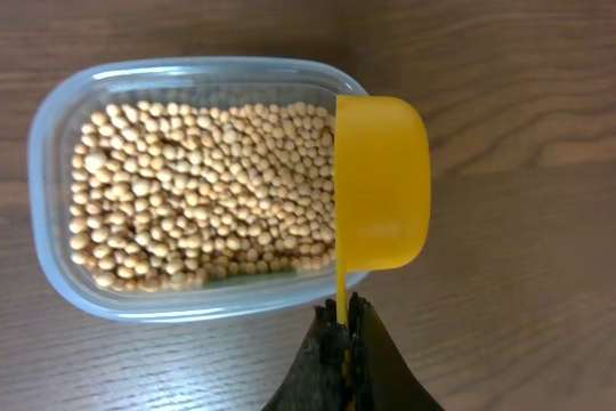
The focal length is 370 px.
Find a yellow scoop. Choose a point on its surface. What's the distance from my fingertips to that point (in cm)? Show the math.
Where the fingertips would meet: at (333, 339), depth: about 9.5 cm
Yellow scoop: at (389, 250), depth: about 9.8 cm
Ahead = object depth - fingertip depth = 9.8 - 9.5 = 0.3 cm
Right of the fingertips: about 1.5 cm
Down from the fingertips: about -2.2 cm
Straight-line distance = sqrt(ahead^2 + right^2 + down^2) = sqrt(0.3^2 + 1.5^2 + (-2.2)^2) = 2.7 cm
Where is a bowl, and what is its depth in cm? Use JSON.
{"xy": [202, 81], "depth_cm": 17.7}
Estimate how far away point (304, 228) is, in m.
0.203
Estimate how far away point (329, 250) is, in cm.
20.2
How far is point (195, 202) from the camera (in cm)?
18.5
